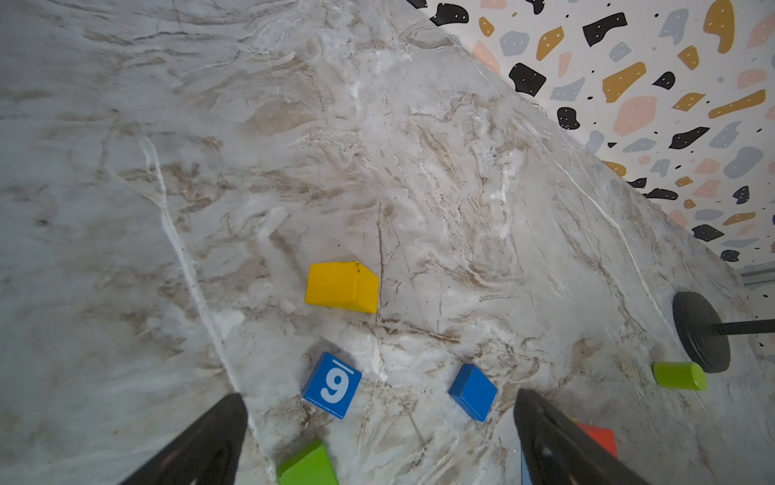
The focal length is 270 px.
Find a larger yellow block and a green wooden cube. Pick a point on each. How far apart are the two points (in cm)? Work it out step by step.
Larger yellow block: pixel (343, 285), depth ~ 19.6 cm
Green wooden cube: pixel (308, 469), depth ~ 16.4 cm
Difference across the image ~ 10.1 cm
Depth difference = 19.6 - 16.4 = 3.2 cm
Distance = sqrt(difference across the image**2 + depth difference**2) = sqrt(10.1**2 + 3.2**2) = 10.6 cm
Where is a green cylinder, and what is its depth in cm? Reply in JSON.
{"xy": [674, 374], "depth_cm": 33.6}
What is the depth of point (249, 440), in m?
0.169
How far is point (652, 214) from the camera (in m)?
0.484
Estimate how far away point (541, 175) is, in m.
0.379
